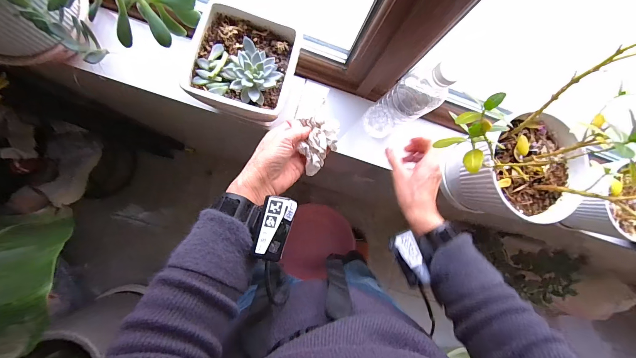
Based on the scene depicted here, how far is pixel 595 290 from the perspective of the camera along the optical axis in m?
1.30

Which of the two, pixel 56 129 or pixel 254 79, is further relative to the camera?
pixel 56 129

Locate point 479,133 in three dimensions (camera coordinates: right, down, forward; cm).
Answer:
(15.0, -4.2, 27.3)

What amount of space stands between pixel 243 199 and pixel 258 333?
0.532 feet

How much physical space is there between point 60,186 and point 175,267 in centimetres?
92.2

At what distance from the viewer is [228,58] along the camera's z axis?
0.44 metres

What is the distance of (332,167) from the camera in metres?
1.26

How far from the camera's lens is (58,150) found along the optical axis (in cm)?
88.8

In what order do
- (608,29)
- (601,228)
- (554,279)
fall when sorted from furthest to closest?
(554,279)
(601,228)
(608,29)

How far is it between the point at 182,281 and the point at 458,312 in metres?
0.32

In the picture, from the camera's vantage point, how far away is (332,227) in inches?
47.91

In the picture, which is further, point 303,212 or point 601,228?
point 303,212

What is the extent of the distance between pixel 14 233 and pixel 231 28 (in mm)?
478

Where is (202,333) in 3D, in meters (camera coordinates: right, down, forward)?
(-0.105, 0.141, 0.268)

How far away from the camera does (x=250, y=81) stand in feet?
1.37

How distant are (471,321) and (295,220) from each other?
92.1cm

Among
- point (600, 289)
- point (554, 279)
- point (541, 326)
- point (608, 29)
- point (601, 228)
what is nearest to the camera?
point (541, 326)

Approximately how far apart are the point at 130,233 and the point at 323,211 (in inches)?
32.41

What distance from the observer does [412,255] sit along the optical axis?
37.9 centimetres

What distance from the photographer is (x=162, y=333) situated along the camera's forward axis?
0.25 meters

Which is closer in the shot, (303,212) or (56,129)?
(56,129)

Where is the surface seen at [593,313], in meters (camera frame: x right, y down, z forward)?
(1.255, 0.611, 1.341)

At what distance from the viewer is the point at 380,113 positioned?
571mm
